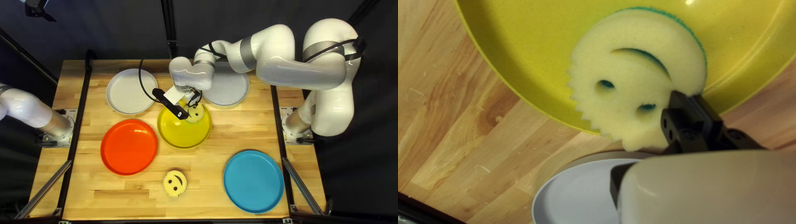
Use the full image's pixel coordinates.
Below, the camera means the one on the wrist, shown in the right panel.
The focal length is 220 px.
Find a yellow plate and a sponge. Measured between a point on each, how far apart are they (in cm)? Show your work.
Yellow plate: at (522, 49), depth ≈ 18.9 cm
Sponge: at (630, 74), depth ≈ 14.6 cm
Offset in the image plane ≈ 9.1 cm
Depth offset = 18.9 - 14.6 = 4.3 cm
Distance = sqrt(offset in the image plane^2 + depth offset^2) = sqrt(9.1^2 + 4.3^2) = 10.1 cm
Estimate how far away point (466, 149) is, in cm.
26.9
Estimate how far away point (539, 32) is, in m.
0.182
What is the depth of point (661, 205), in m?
0.064
